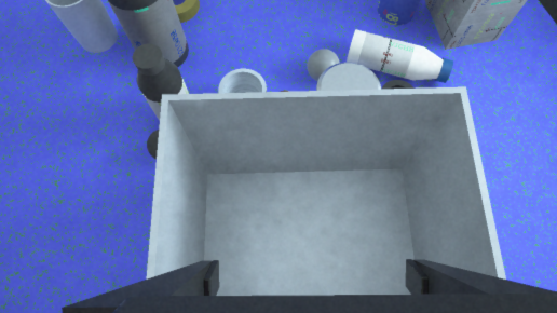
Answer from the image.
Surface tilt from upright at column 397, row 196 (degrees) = 90
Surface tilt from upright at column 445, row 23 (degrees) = 0
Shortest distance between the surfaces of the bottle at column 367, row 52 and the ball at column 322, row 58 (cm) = 1.1
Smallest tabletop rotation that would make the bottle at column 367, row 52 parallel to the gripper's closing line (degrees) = 18
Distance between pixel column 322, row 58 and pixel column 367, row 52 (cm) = 6.1
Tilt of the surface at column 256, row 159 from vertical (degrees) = 0
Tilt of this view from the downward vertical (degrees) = 22
